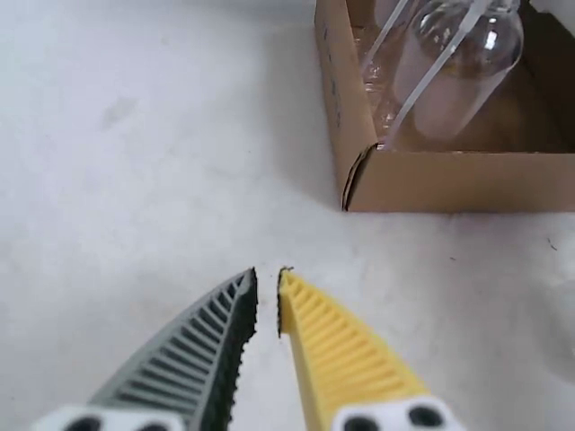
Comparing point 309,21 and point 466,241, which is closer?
point 466,241

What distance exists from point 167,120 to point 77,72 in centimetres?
7.4

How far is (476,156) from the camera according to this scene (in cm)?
17.4

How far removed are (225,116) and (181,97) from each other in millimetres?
32

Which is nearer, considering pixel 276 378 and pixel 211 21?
pixel 276 378

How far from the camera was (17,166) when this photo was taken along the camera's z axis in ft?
0.714

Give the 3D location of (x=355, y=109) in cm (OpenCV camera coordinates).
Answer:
(3.2, -5.0, 19.1)

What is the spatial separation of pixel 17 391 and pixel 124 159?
0.122 metres

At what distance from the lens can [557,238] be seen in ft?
0.722

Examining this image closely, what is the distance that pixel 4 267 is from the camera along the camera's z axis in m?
0.186

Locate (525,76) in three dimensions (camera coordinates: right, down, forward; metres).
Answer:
(0.167, -0.099, 0.287)

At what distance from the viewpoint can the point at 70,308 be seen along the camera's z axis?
7.01 inches

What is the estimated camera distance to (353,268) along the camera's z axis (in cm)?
20.0

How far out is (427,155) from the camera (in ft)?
0.561

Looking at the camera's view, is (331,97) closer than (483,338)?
No

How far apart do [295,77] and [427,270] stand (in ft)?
0.517

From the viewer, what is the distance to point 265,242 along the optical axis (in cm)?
20.4

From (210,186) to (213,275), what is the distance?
0.053m

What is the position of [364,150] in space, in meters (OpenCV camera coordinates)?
(0.033, -0.029, 0.175)

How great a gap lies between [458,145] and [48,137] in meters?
0.242

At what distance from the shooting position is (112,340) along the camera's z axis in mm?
172
